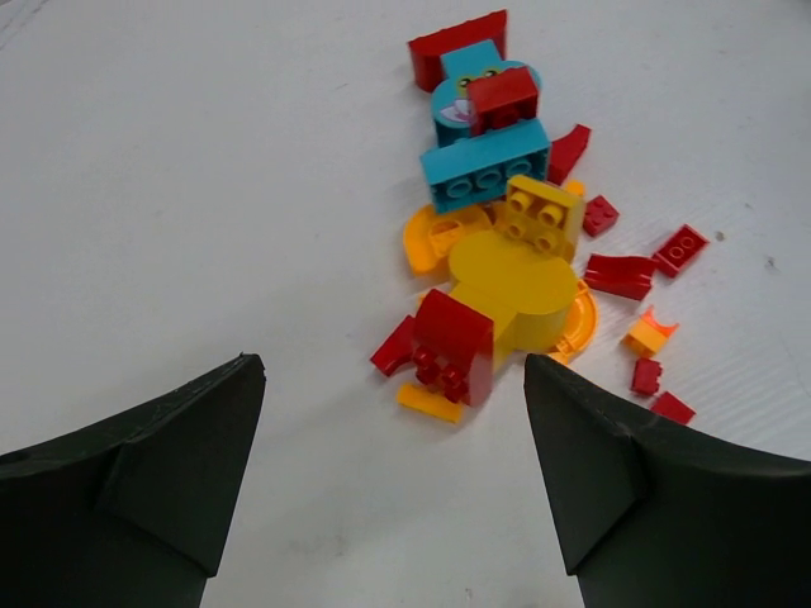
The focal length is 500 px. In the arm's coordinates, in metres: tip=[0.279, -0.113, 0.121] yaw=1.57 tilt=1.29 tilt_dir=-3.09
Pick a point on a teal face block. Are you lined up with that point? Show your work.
Teal face block: pixel (469, 171)
Where the gripper would land if lowered straight down: (436, 426)
Gap right in the picture ≈ 0.026 m
Gap up in the picture ≈ 0.114 m
Picture right, in the arm's axes = (cos(yaw), sin(yaw)) = (cos(1.57), sin(1.57)) = (0.001, 1.000)
Picture up, in the arm's axes = (-sin(yaw), cos(yaw)) = (-1.000, 0.001)
Move = gap right × picture right + gap up × picture up = 0.026 × (0.001, 1.000) + 0.114 × (-1.000, 0.001) = (-0.114, 0.026) m
Goal = tip + move = (0.279, -0.113) + (-0.114, 0.026) = (0.165, -0.087) m
Length of the move = √((-0.114)² + 0.026²) = 0.117 m
Lined up (within 0.02 m)? 0.117 ≥ 0.02, so no
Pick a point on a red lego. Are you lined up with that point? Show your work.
Red lego: pixel (686, 243)
Where the gripper would land if lowered straight down: (436, 426)
Gap right in the picture ≈ 0.133 m
Gap up in the picture ≈ 0.086 m
Picture right, in the arm's axes = (cos(yaw), sin(yaw)) = (cos(1.57), sin(1.57)) = (0.001, 1.000)
Picture up, in the arm's axes = (-sin(yaw), cos(yaw)) = (-1.000, 0.001)
Move = gap right × picture right + gap up × picture up = 0.133 × (0.001, 1.000) + 0.086 × (-1.000, 0.001) = (-0.086, 0.133) m
Goal = tip + move = (0.279, -0.113) + (-0.086, 0.133) = (0.193, 0.020) m
Length of the move = √((-0.086)² + 0.133²) = 0.158 m
Lined up (within 0.02 m)? 0.158 ≥ 0.02, so no
